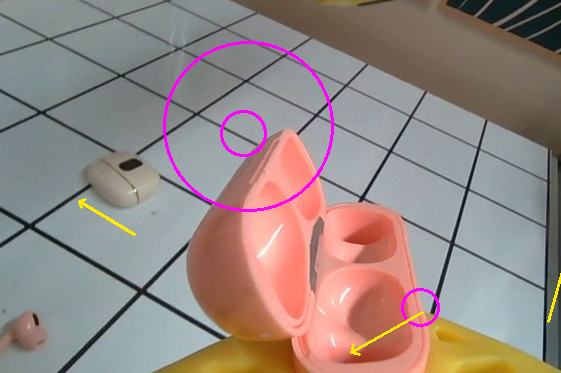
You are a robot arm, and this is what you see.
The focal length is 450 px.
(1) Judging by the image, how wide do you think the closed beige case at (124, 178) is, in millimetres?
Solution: 44 mm
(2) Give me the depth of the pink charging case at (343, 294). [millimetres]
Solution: Close to 79 mm.
